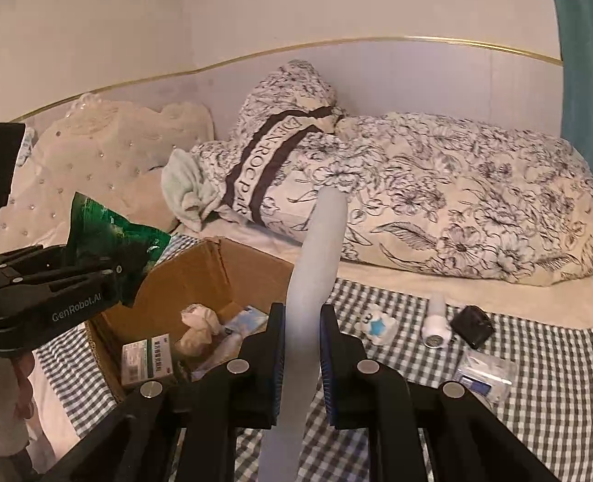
- spatial distance the surface at x=165, y=94 to the surface at x=79, y=327: 153.9 centimeters
- dist the surface at x=228, y=86 to the surface at x=185, y=143: 44.4 centimeters
- nearer item, the surface at x=185, y=143 vs the surface at x=79, y=327: The surface at x=79, y=327
- camera depth of the surface at x=81, y=228: 16.6 centimeters
